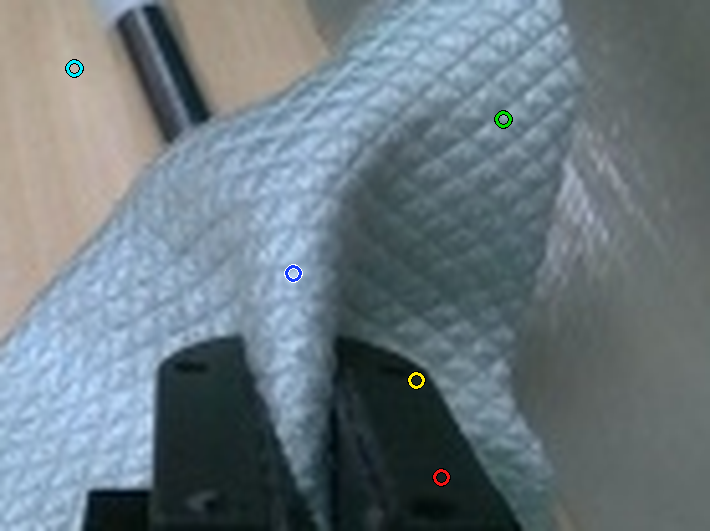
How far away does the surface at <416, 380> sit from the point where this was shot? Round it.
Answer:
about 10 centimeters
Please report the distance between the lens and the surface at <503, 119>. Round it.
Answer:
about 11 centimeters
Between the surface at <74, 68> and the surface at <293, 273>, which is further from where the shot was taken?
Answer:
the surface at <74, 68>
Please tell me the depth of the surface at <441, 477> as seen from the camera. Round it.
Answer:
about 8 centimeters
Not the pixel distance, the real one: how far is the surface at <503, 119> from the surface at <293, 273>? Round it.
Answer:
about 3 centimeters
